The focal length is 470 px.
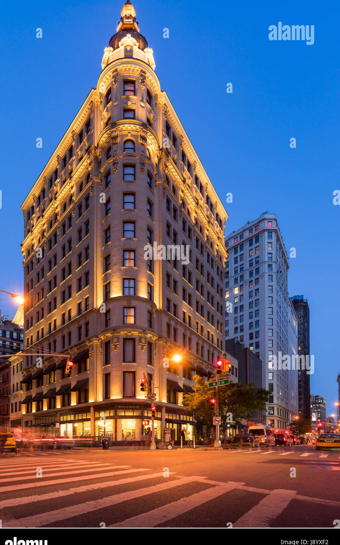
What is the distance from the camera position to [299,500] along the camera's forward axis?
905cm

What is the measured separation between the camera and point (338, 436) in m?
40.2

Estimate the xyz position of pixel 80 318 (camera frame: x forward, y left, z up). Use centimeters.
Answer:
(5608, 1066, -552)

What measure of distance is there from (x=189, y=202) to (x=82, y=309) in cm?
2386

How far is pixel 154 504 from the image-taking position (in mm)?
8135

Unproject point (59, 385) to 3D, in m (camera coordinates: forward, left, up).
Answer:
(61.35, 14.37, -14.70)

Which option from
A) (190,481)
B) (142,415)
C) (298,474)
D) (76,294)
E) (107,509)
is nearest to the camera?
(107,509)

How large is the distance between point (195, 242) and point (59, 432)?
3275cm

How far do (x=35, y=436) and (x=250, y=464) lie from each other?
3956 centimetres

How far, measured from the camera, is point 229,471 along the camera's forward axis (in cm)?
1497

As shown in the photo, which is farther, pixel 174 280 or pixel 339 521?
pixel 174 280

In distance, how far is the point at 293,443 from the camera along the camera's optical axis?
7462 cm

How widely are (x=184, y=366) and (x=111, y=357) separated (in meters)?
15.4

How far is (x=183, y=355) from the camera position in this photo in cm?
5991

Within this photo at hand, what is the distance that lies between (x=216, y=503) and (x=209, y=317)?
226ft

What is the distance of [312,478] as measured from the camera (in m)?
13.5

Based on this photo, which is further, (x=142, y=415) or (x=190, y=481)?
(x=142, y=415)

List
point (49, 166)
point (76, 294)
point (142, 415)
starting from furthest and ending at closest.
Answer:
1. point (49, 166)
2. point (76, 294)
3. point (142, 415)

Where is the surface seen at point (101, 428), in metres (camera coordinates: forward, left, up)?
(47.87, 6.99, -15.85)

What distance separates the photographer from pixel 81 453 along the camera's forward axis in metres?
29.7

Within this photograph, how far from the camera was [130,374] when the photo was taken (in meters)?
47.4

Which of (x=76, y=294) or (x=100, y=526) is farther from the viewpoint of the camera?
(x=76, y=294)
